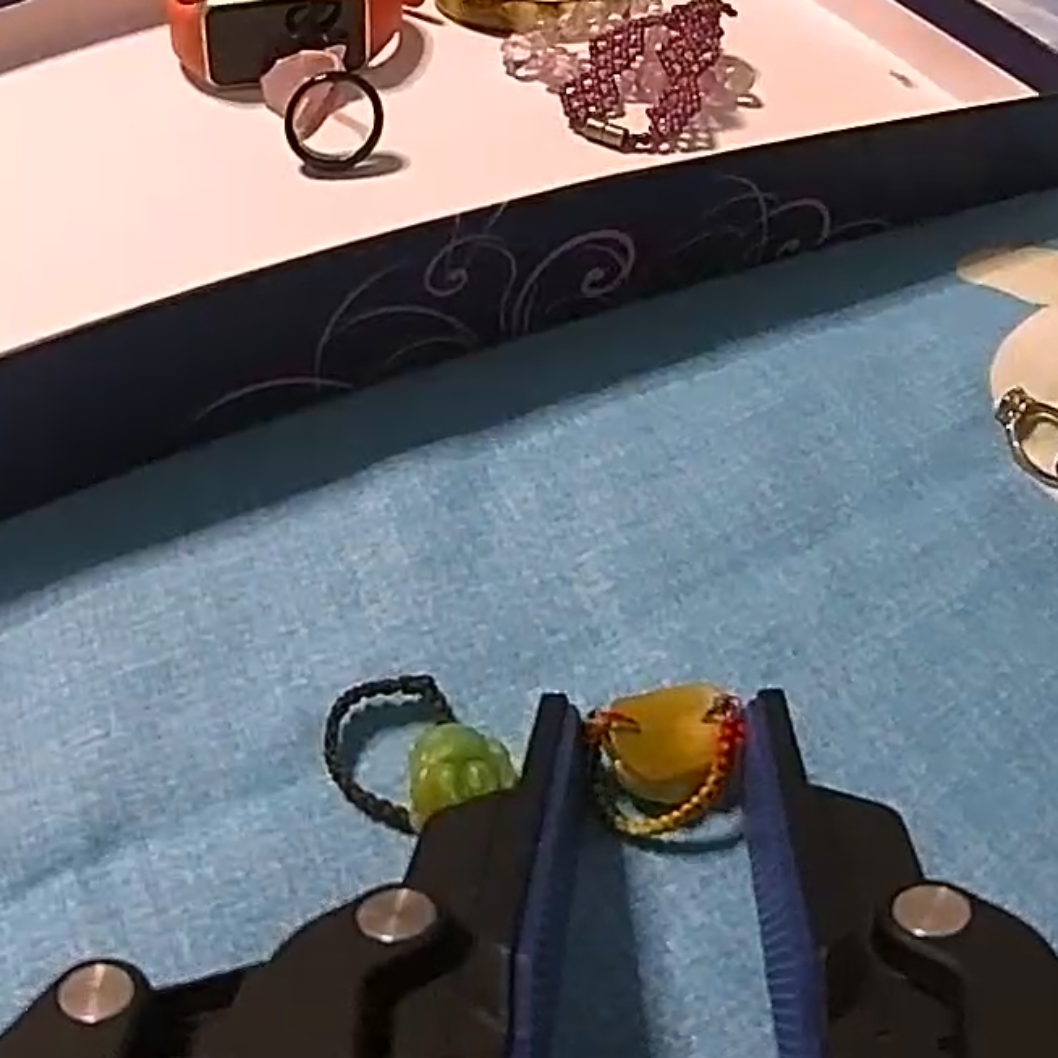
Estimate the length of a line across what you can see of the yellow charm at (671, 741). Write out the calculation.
Real size: about 1.5 cm
Edges: (658, 690), (686, 800)
Size in pixels = sqrt((686 - 658)^2 + (800 - 690)^2) = 114 px
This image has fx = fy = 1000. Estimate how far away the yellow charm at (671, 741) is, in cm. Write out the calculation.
Distance = focal length * real size / size in pixels = 1000 * 1.5 / 114 = 13.2 cm
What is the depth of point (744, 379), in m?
0.181
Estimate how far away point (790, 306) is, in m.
0.198
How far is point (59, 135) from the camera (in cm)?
20.8
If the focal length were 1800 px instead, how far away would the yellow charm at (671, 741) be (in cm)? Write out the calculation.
Distance = focal length * real size / size in pixels = 1800 * 1.5 / 114 = 23.7 cm
